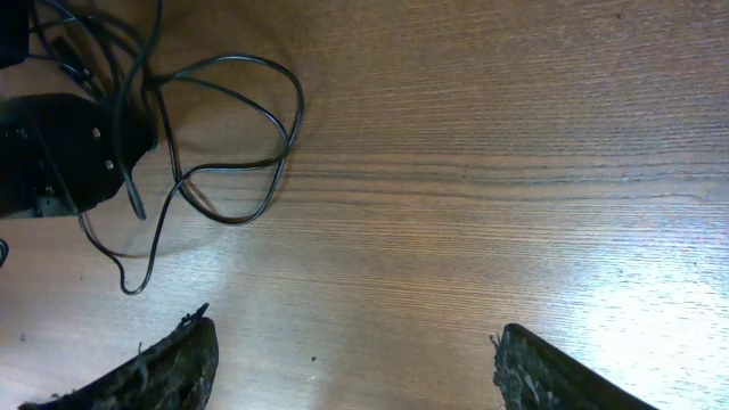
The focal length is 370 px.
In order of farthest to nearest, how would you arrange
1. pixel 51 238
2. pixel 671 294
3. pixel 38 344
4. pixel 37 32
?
pixel 38 344 → pixel 51 238 → pixel 37 32 → pixel 671 294

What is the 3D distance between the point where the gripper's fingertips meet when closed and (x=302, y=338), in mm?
253

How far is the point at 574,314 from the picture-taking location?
0.799 ft

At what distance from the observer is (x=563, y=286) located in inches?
9.41

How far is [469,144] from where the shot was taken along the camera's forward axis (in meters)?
0.226

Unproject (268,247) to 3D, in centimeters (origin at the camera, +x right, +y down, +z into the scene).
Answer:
(-7.6, 3.6, 30.2)

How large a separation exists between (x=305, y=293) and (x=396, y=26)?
0.211 meters

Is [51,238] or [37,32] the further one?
[51,238]

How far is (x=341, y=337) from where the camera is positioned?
31.3cm

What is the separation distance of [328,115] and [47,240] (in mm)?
359

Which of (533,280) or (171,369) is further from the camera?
(533,280)

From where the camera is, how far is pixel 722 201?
7.73 inches

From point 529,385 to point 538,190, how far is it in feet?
0.553

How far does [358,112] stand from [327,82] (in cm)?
2.8

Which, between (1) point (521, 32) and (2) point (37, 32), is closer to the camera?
(1) point (521, 32)

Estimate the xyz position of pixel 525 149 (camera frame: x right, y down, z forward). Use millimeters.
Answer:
(97, -32, 217)

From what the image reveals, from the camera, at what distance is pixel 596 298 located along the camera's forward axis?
0.772 ft

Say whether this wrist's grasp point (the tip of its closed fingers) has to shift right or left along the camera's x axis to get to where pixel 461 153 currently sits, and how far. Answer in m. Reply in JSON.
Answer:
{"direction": "right", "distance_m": 0.063}

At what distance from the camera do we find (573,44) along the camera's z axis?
0.630 feet

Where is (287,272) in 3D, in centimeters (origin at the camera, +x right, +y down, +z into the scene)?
(-6.1, 5.7, 30.5)

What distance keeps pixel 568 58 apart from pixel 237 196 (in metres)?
0.242

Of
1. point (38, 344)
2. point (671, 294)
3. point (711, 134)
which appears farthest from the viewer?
point (38, 344)

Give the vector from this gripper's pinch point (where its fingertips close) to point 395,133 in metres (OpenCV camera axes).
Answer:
(0.022, -0.080, 0.143)

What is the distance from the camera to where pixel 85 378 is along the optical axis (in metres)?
0.469

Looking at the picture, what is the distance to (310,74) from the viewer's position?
24.1 cm

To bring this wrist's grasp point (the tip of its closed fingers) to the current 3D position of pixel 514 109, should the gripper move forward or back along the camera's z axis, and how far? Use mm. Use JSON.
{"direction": "forward", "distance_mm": 117}

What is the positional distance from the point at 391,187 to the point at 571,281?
13.1 centimetres
